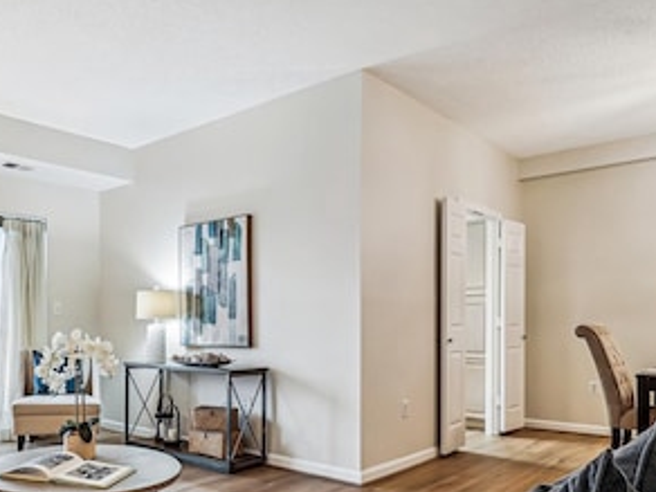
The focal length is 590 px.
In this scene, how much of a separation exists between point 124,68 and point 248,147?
1214 millimetres

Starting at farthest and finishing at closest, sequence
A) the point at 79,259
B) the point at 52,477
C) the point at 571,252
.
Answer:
the point at 571,252 > the point at 79,259 > the point at 52,477

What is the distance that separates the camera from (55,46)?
11.4ft

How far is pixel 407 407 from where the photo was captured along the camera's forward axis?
457 centimetres

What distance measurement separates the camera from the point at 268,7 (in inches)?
133

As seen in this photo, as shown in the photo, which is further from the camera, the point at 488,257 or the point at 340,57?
the point at 488,257

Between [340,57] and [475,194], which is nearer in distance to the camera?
[340,57]

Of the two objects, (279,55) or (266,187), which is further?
(266,187)

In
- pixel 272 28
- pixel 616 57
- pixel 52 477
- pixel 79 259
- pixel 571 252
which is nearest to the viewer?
pixel 52 477

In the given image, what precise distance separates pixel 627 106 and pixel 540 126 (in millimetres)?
622

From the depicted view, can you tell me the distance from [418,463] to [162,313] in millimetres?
2342

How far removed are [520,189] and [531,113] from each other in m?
1.60

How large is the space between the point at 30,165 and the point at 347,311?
2.99 metres

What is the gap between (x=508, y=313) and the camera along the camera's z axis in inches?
250

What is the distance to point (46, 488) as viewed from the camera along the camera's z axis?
2125mm

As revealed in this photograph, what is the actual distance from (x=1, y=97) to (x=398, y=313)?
336 cm

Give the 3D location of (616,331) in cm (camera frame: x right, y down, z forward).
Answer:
(261, 87, 639)

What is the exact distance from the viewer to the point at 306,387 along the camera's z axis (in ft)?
14.0

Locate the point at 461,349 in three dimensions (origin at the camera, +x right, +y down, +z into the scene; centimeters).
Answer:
(105, 90, 530)

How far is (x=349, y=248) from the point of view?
4.21 meters

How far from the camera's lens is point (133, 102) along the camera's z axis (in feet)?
14.7

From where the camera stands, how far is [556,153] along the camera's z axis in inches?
269

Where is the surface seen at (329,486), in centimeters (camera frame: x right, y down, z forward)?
(-1, 160, 388)
